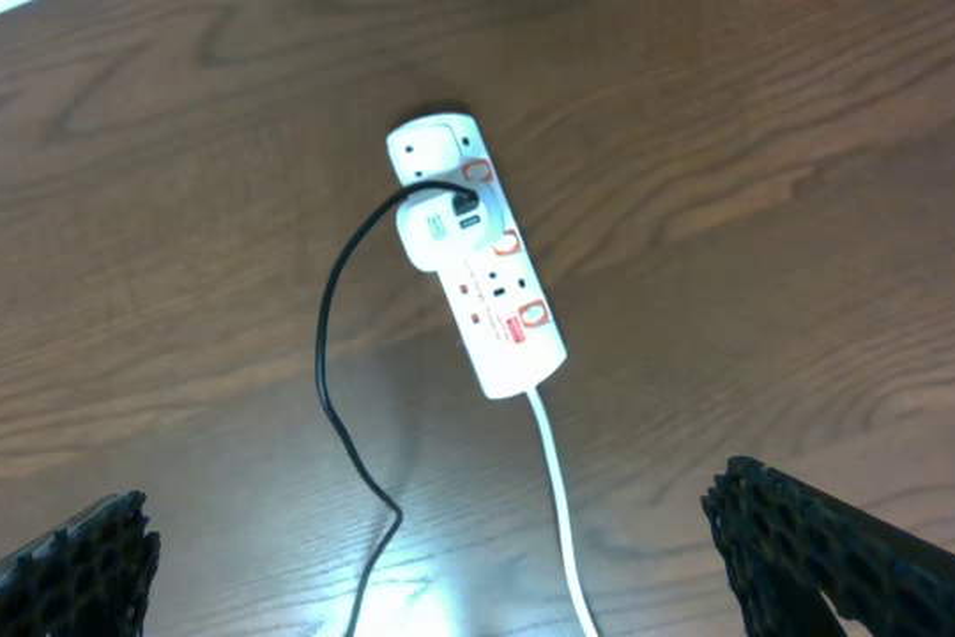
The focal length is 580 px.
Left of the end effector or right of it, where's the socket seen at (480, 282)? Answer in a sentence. Measured against the claw, the socket seen at (480, 282) lies right.
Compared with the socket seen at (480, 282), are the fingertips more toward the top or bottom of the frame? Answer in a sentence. The fingertips are closer to the bottom edge than the socket seen at (480, 282).
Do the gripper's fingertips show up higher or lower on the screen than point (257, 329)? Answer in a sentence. The gripper's fingertips are lower in the picture.
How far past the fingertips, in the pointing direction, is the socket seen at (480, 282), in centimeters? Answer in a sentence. The gripper's remaining advance to be level with the socket seen at (480, 282) is 31.0 cm.
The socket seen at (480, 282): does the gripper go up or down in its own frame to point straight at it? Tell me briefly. Shift down.
